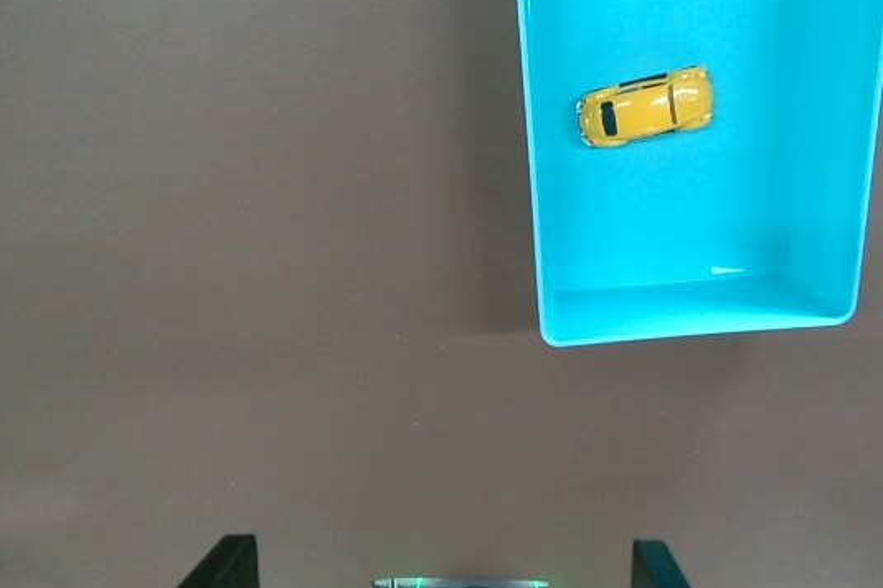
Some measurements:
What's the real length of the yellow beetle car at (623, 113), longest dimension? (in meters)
I'd put the yellow beetle car at (623, 113) at 0.105 meters.
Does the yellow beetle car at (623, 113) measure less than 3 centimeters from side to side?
No
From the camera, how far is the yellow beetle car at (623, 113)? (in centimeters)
I'd estimate 49.7 centimeters.
